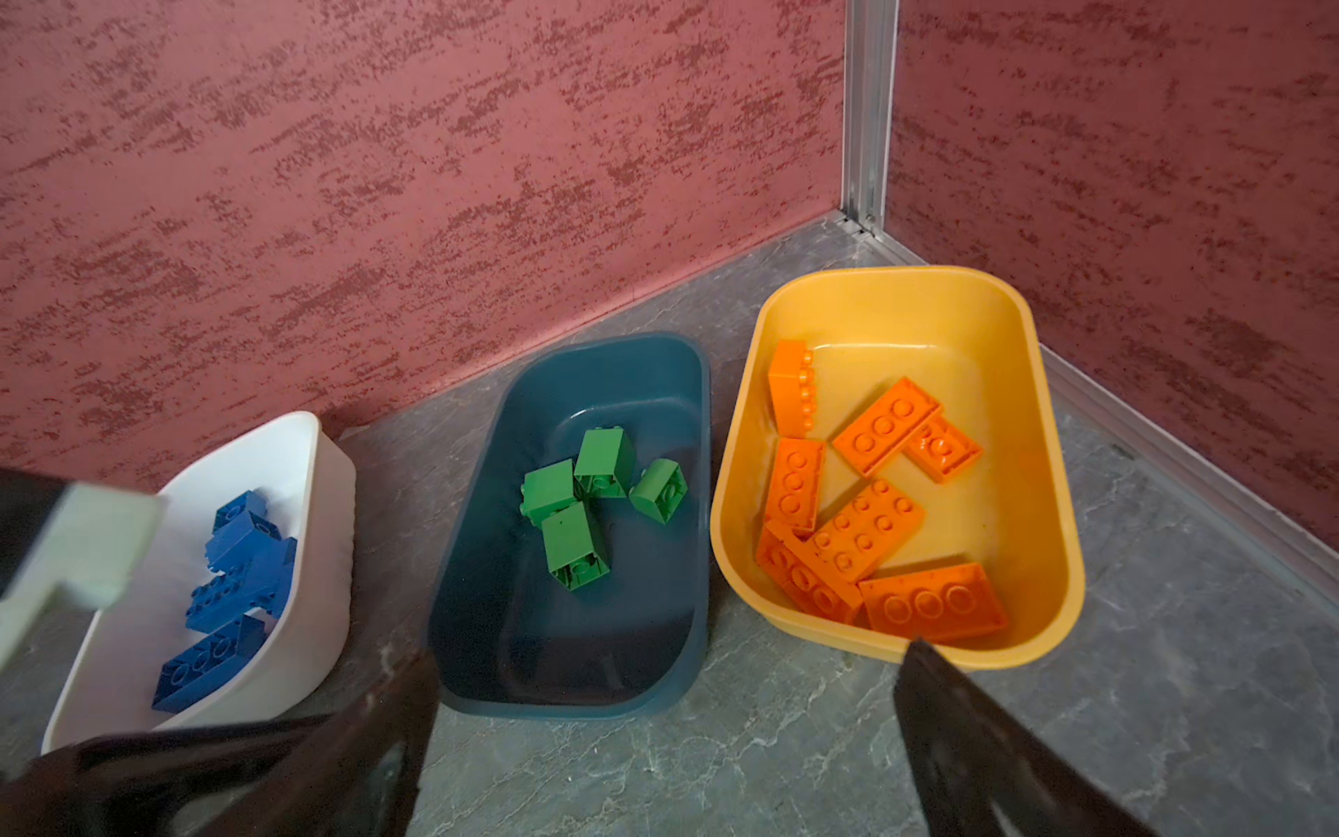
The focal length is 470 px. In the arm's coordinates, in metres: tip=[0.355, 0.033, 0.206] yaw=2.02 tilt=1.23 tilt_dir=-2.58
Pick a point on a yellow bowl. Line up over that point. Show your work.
Yellow bowl: pixel (1054, 522)
Spot straight below the gripper: (778, 790)
Gap right in the image ~ 0.146 m
Gap up in the image ~ 0.080 m
Image right, in the arm's axes = (cos(yaw), sin(yaw)) = (cos(2.02), sin(2.02)) = (-0.434, 0.901)
Image up, in the arm's axes = (-sin(yaw), cos(yaw)) = (-0.901, -0.434)
Move = gap right * image right + gap up * image up = 0.146 * (-0.434, 0.901) + 0.080 * (-0.901, -0.434) = (-0.135, 0.097) m
New position = tip + move = (0.355, 0.033) + (-0.135, 0.097) = (0.220, 0.130) m
Length of the move = sqrt((-0.135)**2 + 0.097**2) = 0.166 m
Lined up already (within 0.02 m)? 0.166 >= 0.02, so no
